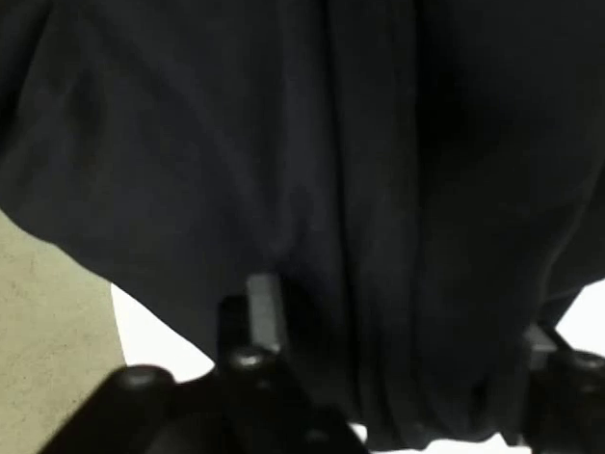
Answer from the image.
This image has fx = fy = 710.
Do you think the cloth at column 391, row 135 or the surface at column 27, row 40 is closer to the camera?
the cloth at column 391, row 135
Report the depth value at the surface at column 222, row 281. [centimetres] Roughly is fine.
17 cm
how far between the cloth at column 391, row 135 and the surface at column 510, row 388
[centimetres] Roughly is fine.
6 cm
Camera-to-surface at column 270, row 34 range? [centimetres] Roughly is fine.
15 cm
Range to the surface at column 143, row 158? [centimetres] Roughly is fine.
18 cm
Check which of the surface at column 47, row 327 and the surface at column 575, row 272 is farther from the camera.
the surface at column 47, row 327
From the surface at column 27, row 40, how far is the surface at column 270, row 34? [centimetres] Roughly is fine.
9 cm
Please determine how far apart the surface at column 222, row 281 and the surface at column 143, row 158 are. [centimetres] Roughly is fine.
4 cm
